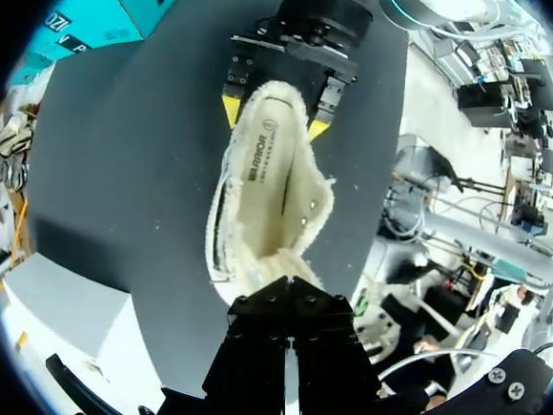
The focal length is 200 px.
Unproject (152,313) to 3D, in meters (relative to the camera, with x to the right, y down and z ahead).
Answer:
(-0.202, 0.168, 0.245)

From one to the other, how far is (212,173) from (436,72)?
2.105m

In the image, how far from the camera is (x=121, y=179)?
7.93 inches

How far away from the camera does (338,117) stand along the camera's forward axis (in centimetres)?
25.1

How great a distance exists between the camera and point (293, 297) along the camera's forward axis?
0.088 meters

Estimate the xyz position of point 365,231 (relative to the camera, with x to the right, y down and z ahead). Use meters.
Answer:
(0.144, 0.039, 0.303)

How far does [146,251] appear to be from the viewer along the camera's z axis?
0.747 ft

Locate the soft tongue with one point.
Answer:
(270, 258)

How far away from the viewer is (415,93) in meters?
1.077

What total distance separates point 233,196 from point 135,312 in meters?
0.288

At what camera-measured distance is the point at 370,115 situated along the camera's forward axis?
26.1 centimetres

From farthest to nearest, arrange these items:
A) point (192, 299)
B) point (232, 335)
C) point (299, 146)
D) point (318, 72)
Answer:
point (192, 299) → point (318, 72) → point (299, 146) → point (232, 335)

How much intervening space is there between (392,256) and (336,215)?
809 mm

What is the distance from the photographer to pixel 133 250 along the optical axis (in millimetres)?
222

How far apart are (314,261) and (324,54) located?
0.267m

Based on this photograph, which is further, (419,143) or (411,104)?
(411,104)

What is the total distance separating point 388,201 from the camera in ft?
3.266

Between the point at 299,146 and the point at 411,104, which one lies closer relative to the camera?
the point at 299,146
